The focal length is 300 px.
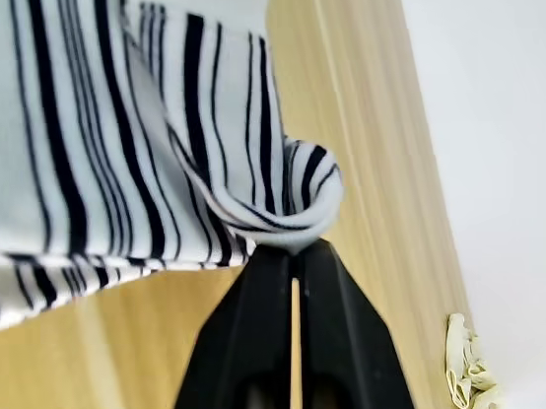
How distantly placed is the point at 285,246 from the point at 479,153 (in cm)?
65.6

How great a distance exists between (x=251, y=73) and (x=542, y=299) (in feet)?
2.324

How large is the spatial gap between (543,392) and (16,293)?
0.833m

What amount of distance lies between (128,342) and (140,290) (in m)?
0.021

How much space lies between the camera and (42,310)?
101 mm

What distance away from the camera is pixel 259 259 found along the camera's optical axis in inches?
2.95

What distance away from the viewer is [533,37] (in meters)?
0.528

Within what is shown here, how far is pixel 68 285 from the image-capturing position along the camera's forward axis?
10.5cm

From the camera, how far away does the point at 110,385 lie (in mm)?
115

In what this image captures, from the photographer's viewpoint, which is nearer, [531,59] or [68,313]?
[68,313]

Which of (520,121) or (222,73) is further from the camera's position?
(520,121)

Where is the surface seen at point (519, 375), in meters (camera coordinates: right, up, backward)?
(0.488, -0.339, -0.577)

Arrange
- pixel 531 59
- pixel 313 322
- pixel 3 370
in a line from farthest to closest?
1. pixel 531 59
2. pixel 3 370
3. pixel 313 322

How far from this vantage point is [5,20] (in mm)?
102

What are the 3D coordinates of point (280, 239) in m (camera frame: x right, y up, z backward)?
(0.002, -0.010, -0.080)

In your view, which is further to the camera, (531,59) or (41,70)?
(531,59)

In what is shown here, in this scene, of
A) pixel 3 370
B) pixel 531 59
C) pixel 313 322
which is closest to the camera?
pixel 313 322

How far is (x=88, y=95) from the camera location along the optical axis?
112 mm

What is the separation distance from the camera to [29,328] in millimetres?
100

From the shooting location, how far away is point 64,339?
0.353 ft

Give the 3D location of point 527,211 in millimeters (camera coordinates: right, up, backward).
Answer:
(468, -13, -558)
